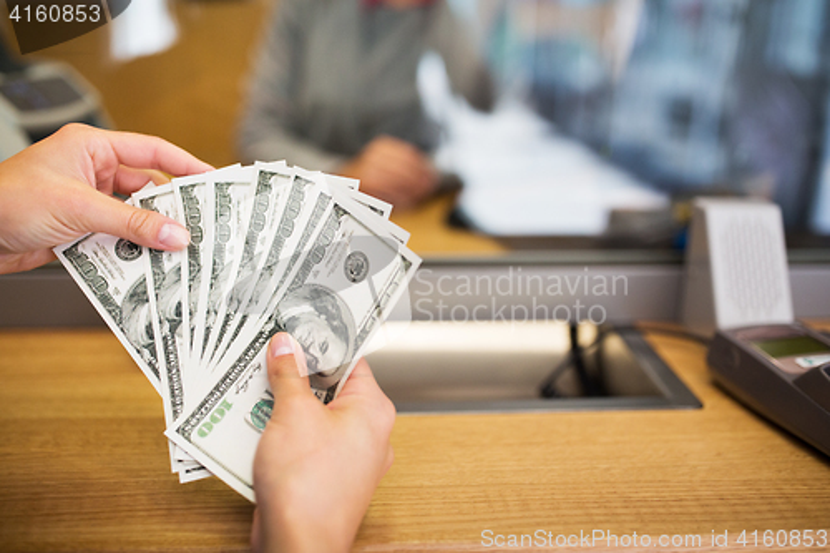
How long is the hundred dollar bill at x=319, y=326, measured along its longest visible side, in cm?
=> Roughly 15.6cm at its longest.
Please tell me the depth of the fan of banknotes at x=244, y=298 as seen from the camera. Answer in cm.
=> The depth is 33.5cm.
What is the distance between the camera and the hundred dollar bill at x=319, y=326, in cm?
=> Estimated at 33.5cm.
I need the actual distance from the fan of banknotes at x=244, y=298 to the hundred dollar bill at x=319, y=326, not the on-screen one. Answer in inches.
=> roughly 1.7in
